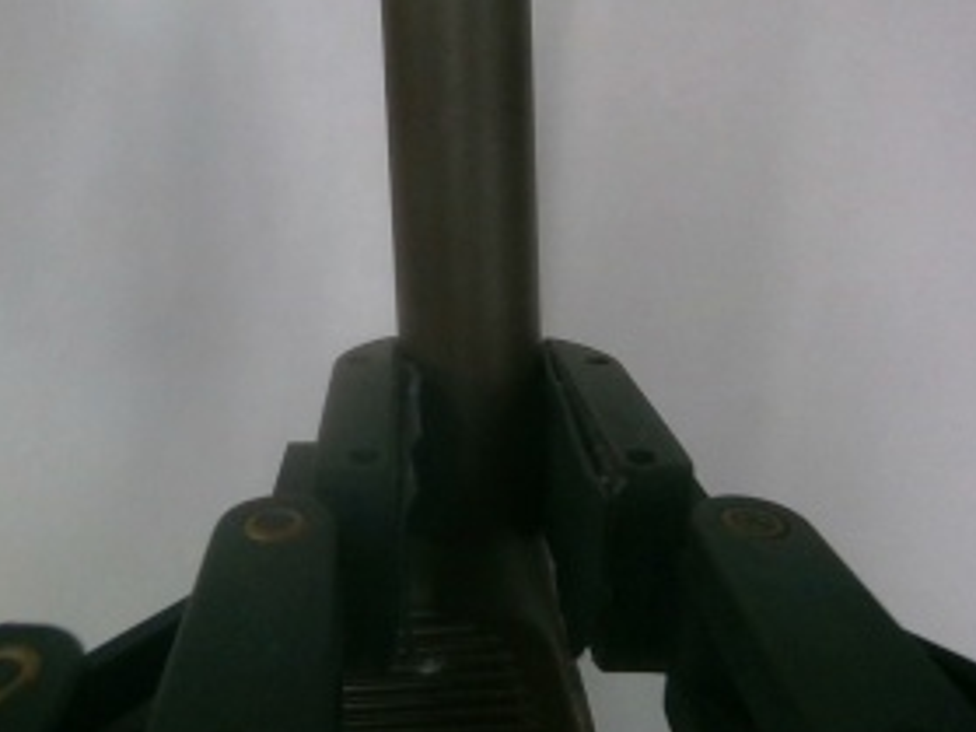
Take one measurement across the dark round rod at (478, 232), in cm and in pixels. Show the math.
Actual size ~ 1.5 cm
Endpoints: (396, 235), (532, 231)
Size in the image = sqrt((532 - 396)**2 + (235 - 231)**2) = 136 px
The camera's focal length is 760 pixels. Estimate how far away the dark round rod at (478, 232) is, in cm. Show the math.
Distance from the camera = focal length * actual size / size in the image = 760 * 1.5 / 136 = 8.4 cm
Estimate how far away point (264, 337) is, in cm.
17.3
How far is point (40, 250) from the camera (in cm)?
17.4
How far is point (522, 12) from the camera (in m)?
0.079
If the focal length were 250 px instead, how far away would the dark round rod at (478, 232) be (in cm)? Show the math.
Distance from the camera = focal length * actual size / size in the image = 250 * 1.5 / 136 = 2.8 cm
